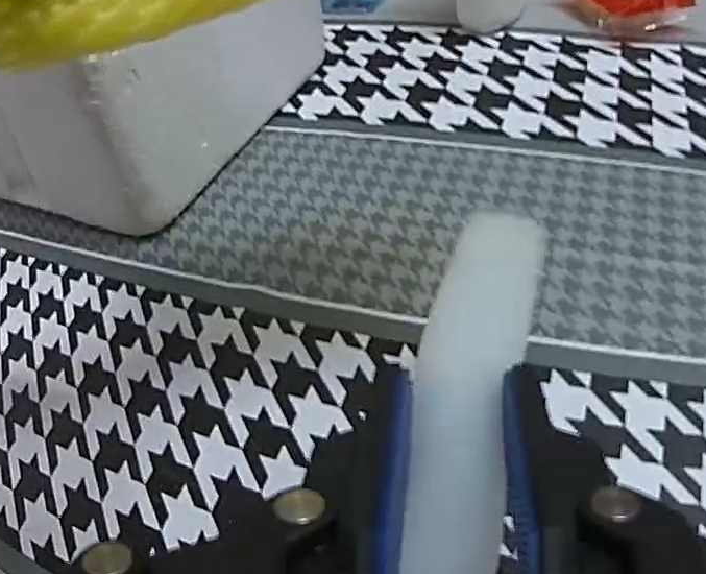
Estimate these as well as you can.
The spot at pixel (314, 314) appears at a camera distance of 22.7 centimetres.
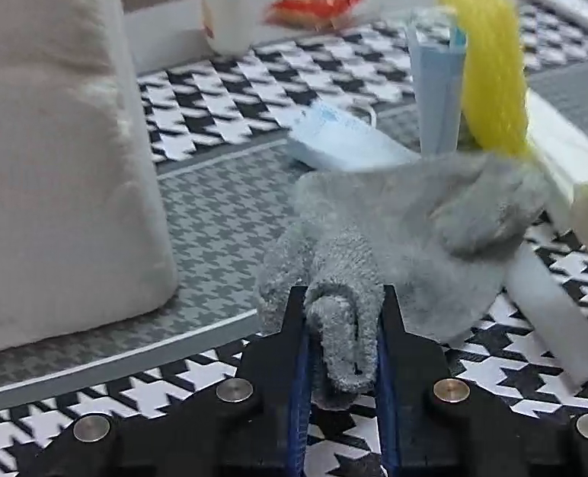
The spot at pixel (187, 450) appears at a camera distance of 7.0 centimetres.
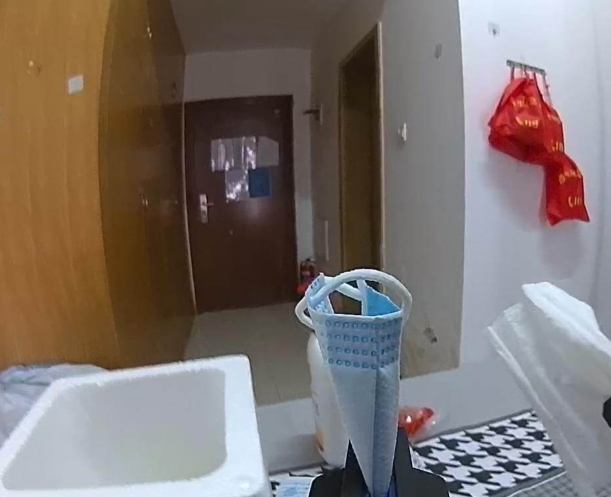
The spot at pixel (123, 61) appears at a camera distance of 148.4 centimetres.
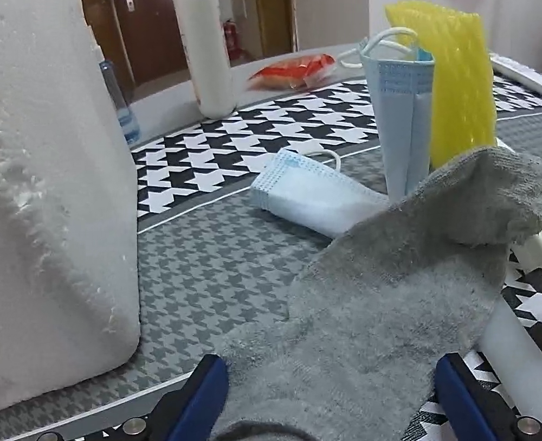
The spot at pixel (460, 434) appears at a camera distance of 7.0 centimetres.
